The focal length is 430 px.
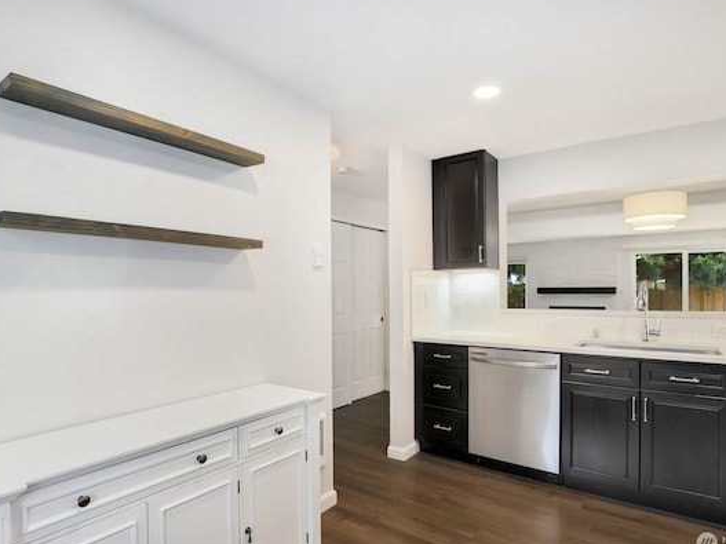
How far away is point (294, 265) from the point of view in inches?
98.4

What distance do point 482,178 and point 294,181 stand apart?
185 cm

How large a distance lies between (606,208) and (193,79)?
10.7 ft

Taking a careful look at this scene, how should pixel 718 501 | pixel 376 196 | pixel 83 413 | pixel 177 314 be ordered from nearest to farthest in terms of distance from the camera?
pixel 83 413 → pixel 177 314 → pixel 718 501 → pixel 376 196

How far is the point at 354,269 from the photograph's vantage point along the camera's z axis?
17.3 ft

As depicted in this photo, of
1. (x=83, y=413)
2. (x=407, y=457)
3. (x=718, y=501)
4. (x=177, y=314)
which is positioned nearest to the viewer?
(x=83, y=413)

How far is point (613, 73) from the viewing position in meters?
2.34

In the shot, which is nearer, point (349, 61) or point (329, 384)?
point (349, 61)

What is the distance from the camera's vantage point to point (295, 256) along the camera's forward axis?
2509mm

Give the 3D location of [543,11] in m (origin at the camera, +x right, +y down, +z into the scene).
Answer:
(0.75, -1.08, 1.81)

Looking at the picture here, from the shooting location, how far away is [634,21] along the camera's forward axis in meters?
1.87

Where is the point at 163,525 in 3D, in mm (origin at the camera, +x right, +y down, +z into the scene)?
(-670, 849, 1441)

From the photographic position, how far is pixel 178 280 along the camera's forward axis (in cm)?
191

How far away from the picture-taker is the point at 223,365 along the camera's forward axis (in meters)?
2.09

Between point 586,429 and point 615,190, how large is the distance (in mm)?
1830

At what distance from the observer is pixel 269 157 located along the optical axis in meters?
2.37

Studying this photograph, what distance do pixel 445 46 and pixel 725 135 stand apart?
2.27 meters

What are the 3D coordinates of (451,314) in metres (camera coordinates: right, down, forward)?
(0.85, 0.41, 4.18)

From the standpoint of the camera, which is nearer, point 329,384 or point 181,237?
point 181,237

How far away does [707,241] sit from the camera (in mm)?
3206

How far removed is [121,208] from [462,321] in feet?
10.3

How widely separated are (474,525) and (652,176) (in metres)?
2.73

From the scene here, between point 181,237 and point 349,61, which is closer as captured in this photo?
point 181,237
